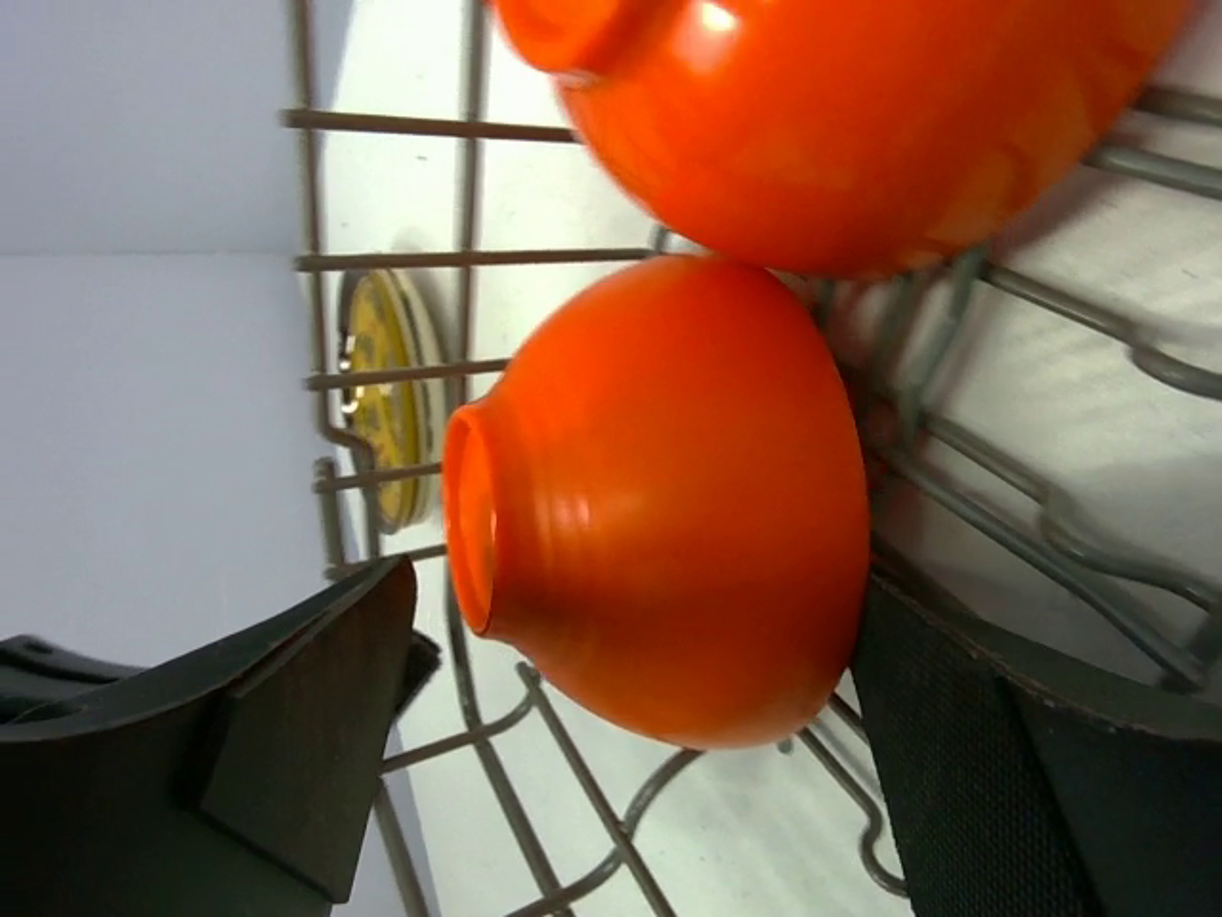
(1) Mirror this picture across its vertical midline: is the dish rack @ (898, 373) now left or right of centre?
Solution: left
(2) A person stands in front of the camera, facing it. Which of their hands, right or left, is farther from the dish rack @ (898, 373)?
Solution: right
